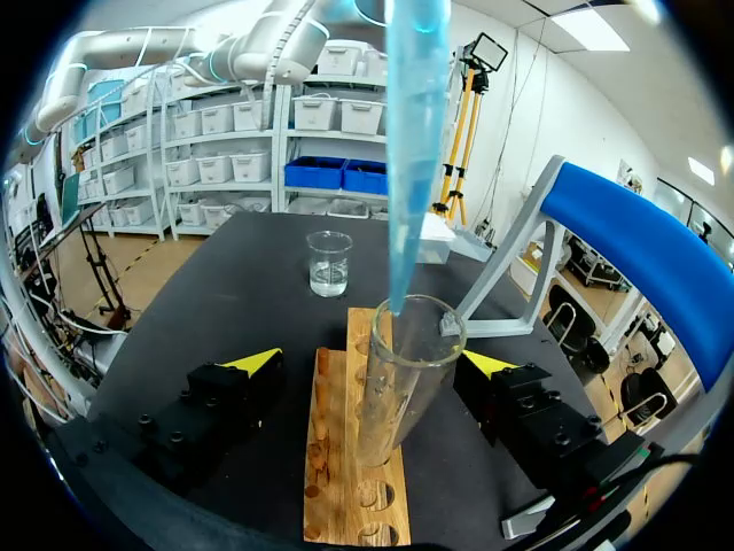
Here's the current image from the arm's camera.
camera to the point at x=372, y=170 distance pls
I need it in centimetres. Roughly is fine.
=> The camera is 193 centimetres from the point at x=372, y=170.
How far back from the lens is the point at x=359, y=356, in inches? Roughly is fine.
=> 7 inches, roughly.
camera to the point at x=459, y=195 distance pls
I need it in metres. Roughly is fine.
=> 1.82 metres from the camera.
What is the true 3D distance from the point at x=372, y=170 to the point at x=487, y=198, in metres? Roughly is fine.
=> Estimated: 1.29 metres.
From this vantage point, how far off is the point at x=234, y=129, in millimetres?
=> I'd say 1462 millimetres.
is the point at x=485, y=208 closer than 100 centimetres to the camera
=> no
